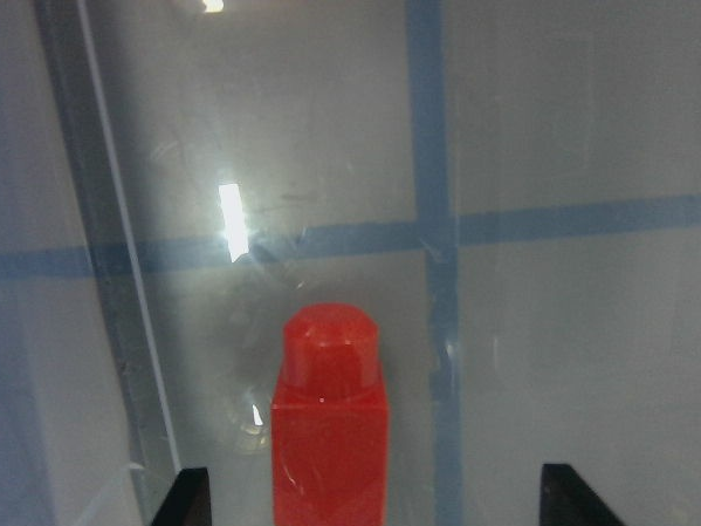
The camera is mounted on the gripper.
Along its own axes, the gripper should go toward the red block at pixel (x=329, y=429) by 1.2 cm left and 2.2 cm up.
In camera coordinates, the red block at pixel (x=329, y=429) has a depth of 14.0 cm.
